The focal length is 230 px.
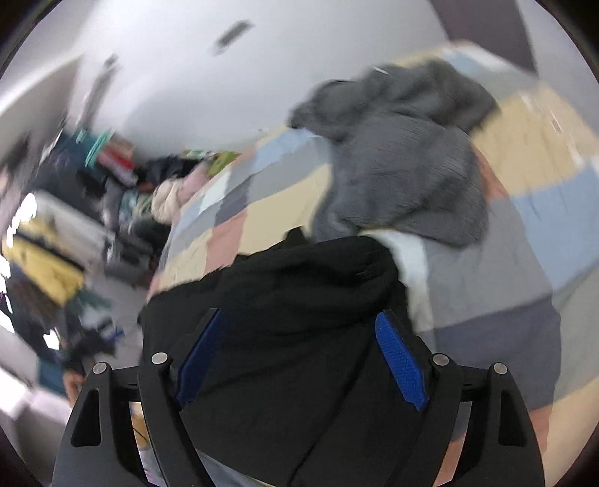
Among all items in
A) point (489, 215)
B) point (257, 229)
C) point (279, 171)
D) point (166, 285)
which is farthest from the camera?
point (166, 285)

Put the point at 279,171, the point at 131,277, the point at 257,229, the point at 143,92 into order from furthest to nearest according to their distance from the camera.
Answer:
the point at 131,277
the point at 143,92
the point at 279,171
the point at 257,229

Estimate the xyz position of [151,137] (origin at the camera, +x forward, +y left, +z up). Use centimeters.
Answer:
(164.3, 135.5, 104.6)

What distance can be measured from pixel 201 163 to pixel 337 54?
144.6cm

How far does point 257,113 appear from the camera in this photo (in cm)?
160.4

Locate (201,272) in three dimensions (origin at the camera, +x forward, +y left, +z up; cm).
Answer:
(72.1, 31.9, -7.8)

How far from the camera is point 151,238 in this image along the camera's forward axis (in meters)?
1.802

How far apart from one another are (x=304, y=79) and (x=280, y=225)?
1.447 metres

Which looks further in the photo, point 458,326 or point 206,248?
point 206,248

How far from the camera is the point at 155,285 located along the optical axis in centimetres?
99.0

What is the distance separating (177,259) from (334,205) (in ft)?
2.573

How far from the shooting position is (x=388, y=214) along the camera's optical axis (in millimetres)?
345

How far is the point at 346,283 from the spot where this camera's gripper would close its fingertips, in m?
0.153

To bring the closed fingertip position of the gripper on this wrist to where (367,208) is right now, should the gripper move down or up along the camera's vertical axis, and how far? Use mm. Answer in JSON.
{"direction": "up", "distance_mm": 106}

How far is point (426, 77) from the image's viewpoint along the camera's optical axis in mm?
303

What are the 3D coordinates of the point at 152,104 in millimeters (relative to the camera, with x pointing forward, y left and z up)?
(1381, 1239, 1238)

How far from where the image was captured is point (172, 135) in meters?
1.667

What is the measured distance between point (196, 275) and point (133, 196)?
1.648 m

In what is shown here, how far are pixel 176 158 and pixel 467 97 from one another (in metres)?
2.170

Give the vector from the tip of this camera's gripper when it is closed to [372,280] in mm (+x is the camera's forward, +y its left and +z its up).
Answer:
(140, -91, -2)

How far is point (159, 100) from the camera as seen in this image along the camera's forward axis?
1371 mm

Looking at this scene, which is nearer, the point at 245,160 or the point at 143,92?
the point at 245,160

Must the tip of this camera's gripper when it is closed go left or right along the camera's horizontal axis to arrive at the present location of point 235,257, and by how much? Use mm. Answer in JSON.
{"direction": "left", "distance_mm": 167}

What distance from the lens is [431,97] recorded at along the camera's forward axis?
1.039 feet

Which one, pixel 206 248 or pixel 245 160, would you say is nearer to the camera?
pixel 206 248

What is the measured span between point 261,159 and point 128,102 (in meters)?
1.712

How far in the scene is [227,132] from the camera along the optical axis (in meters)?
1.727
